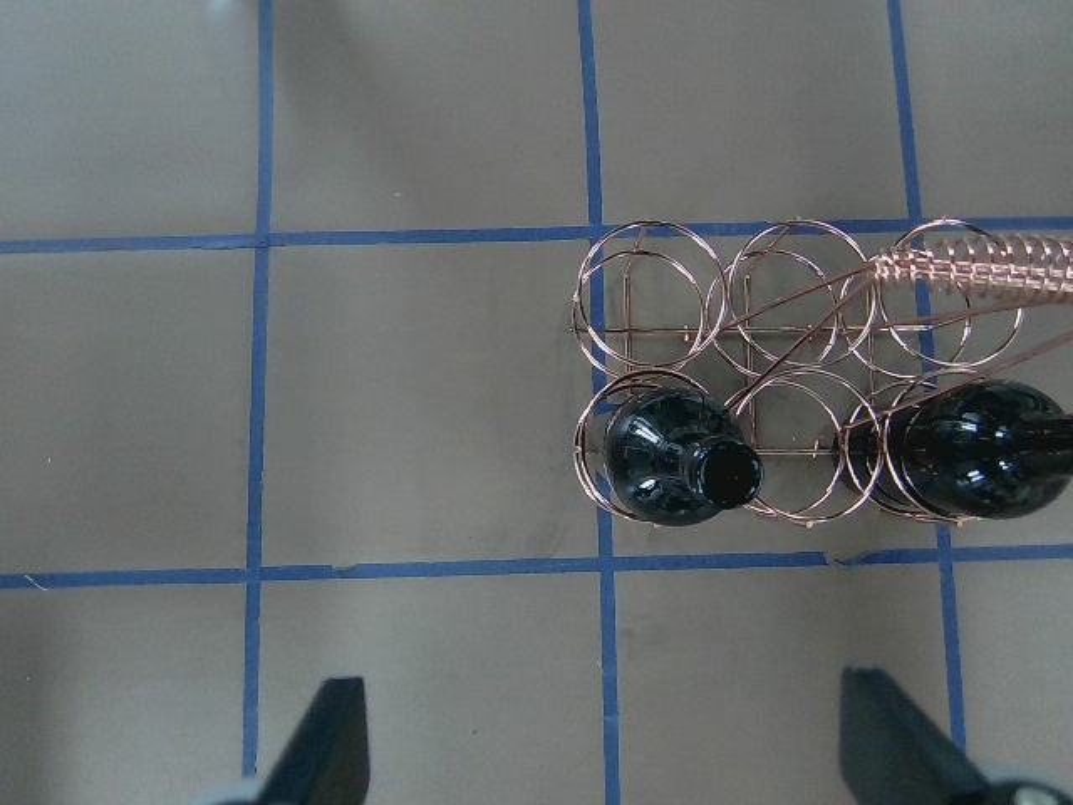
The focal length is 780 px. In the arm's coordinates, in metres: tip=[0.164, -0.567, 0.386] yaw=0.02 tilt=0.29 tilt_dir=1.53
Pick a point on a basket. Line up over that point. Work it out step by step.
Basket: pixel (990, 267)
Spot straight below the gripper: (553, 583)
Gap right in the picture ≈ 0.129 m
Gap up in the picture ≈ 0.107 m
Picture right, in the arm's axes = (cos(yaw), sin(yaw)) = (cos(0.02), sin(0.02)) = (1.000, 0.020)
Picture up, in the arm's axes = (-sin(yaw), cos(yaw)) = (-0.020, 1.000)
Move = gap right * picture right + gap up * picture up = 0.129 * (1.000, 0.020) + 0.107 * (-0.020, 1.000) = (0.127, 0.110) m
New position = tip + move = (0.164, -0.567) + (0.127, 0.110) = (0.291, -0.457) m
Distance to move = sqrt(0.127^2 + 0.110^2) = 0.168 m
Already lined up (within 0.02 m)? 0.168 >= 0.02, so no
